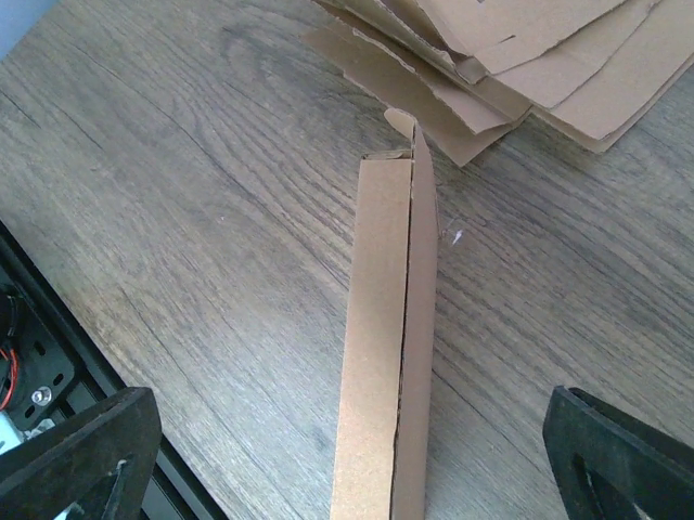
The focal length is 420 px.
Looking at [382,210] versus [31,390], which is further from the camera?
[31,390]

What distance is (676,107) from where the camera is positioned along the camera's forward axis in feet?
0.954

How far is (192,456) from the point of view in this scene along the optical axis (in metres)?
0.316

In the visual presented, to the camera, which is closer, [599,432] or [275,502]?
[599,432]

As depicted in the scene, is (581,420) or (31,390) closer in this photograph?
(581,420)

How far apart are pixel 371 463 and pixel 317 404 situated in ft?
0.485

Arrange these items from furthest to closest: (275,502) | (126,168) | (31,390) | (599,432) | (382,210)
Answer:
(126,168) → (31,390) → (275,502) → (382,210) → (599,432)

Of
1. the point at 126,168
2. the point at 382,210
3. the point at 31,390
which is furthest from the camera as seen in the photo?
the point at 126,168

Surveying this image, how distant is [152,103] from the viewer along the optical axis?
1.307 feet

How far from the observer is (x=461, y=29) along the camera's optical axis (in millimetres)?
327

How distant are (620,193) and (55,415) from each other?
467 mm

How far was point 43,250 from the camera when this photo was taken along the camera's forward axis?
1.281 ft

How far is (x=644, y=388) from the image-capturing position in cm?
25.9

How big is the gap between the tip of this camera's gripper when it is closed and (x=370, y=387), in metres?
0.075

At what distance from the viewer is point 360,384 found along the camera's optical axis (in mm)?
170

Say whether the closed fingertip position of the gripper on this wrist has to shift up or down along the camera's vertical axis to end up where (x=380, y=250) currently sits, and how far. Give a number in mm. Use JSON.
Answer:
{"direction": "up", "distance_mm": 38}

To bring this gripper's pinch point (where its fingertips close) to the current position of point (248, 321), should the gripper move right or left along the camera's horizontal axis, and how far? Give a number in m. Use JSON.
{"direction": "left", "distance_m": 0.076}

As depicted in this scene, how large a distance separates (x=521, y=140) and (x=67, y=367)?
401 mm

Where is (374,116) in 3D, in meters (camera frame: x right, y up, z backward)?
(0.024, 0.116, -0.342)

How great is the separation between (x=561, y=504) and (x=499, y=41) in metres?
0.322

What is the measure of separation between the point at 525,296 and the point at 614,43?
0.195 metres

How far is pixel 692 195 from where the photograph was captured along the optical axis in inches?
10.90

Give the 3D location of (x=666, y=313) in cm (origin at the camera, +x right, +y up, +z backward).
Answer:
(20.4, -3.4, -26.5)

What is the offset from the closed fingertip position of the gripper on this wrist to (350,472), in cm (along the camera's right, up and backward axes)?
(0.1, -4.8, -6.8)

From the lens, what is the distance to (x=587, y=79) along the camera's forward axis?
0.297 metres

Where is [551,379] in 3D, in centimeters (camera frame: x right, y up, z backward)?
(13.4, -7.8, -27.2)

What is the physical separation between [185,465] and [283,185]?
229 mm
